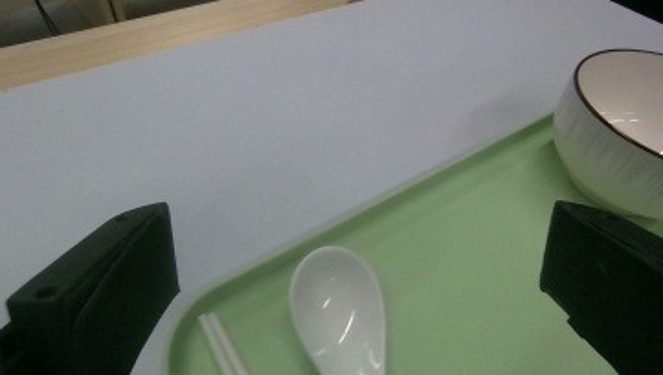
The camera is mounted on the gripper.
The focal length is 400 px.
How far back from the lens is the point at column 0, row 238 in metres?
Maybe 0.197 m.

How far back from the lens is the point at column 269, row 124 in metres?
Maybe 0.276 m.

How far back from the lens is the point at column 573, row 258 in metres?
Maybe 0.084 m.

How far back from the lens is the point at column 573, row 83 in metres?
Maybe 0.226 m.

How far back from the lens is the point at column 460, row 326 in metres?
Maybe 0.194 m.

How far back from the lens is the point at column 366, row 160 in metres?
Maybe 0.263 m.

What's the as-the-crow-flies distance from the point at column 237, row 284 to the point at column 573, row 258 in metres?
Straight line: 0.145 m.

